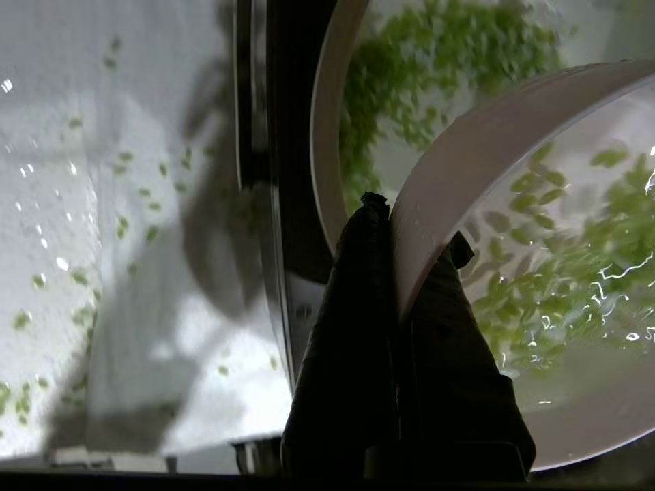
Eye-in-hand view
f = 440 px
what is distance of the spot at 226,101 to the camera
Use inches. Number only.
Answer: 13
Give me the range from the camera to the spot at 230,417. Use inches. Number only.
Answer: 15
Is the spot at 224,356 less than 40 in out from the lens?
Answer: yep
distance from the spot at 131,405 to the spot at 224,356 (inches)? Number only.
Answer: 3
